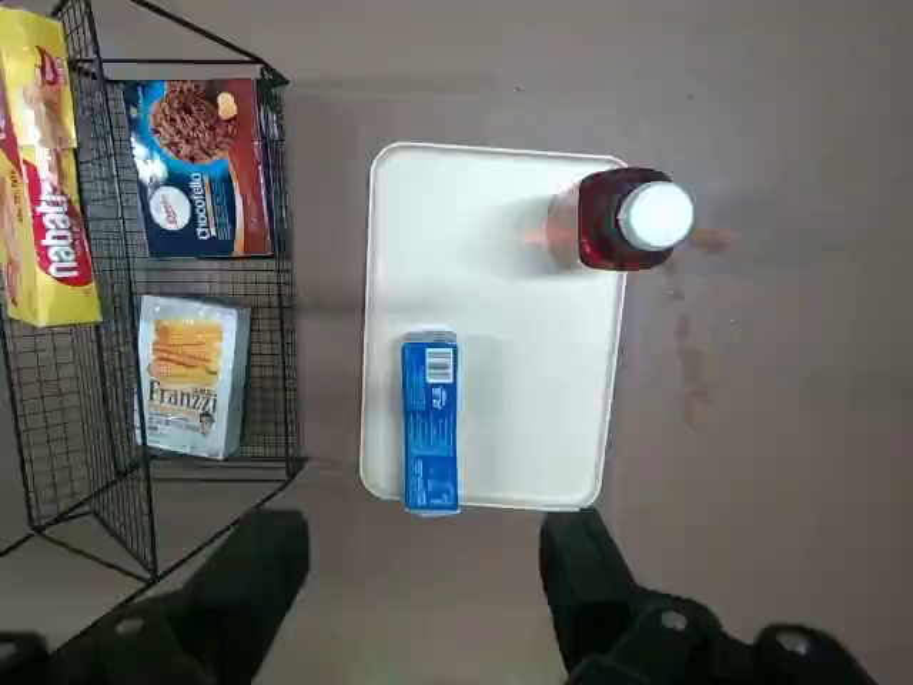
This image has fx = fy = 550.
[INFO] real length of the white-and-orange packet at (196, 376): 16.2 centimetres
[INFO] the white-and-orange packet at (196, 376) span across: 10.1 centimetres
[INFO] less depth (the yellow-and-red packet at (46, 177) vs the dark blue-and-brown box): The yellow-and-red packet
